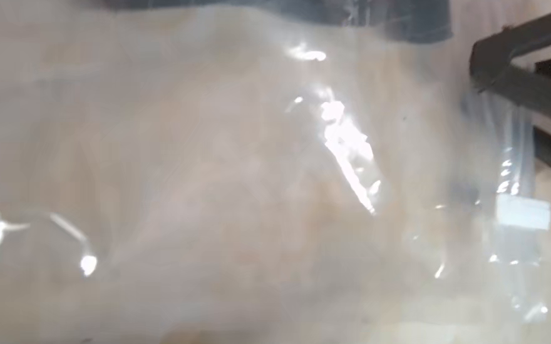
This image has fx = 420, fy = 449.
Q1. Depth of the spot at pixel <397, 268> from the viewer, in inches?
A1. 6.3

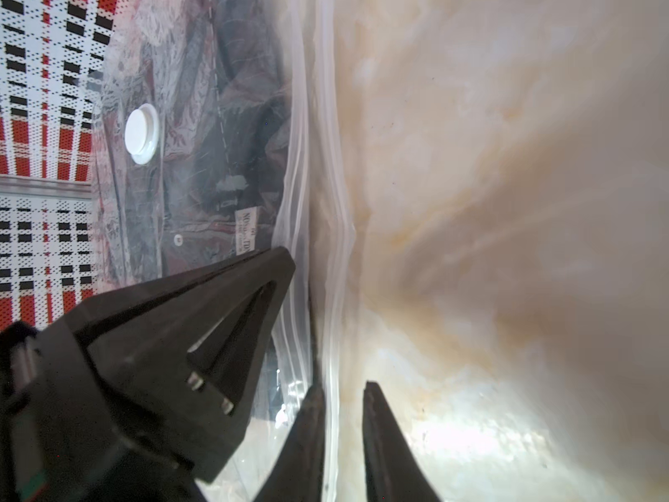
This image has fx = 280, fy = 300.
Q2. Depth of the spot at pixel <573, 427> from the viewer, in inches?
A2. 4.0

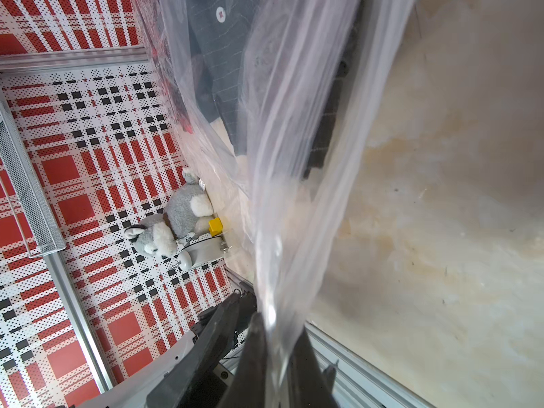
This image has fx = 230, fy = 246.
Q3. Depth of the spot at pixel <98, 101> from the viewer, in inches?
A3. 28.0

